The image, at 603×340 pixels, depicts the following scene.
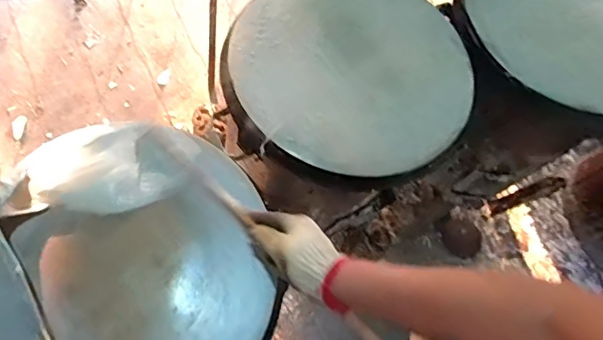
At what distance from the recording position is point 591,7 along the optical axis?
3.032ft

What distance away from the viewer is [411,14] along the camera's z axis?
32.92 inches

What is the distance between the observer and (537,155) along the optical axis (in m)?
1.09

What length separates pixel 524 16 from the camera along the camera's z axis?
2.976 feet

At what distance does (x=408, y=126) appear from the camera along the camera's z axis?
2.566 ft

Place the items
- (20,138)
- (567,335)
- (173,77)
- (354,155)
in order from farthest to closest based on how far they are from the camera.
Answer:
(173,77) → (20,138) → (354,155) → (567,335)

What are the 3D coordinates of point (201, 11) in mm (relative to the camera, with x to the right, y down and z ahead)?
(-374, -588, 1753)

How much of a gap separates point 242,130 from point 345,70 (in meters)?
0.19

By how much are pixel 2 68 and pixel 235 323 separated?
1.45 meters

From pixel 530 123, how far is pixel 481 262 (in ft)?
2.58

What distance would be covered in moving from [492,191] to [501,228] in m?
0.46

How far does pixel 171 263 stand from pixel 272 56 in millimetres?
353

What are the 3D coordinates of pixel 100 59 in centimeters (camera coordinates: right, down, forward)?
(-71.7, -39.0, 165.7)

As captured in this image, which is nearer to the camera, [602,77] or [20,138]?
[602,77]

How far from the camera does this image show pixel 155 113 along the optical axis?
1.62m

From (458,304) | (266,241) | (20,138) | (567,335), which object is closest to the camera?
(567,335)

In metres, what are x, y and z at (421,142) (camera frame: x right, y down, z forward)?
(0.179, -0.045, 0.777)

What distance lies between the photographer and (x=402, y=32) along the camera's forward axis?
2.681ft

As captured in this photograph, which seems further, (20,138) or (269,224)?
(20,138)

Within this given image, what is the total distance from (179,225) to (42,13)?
56.71 inches

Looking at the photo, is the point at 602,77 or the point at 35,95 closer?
the point at 602,77

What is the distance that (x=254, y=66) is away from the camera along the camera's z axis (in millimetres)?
767

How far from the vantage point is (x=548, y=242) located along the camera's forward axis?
173.0cm
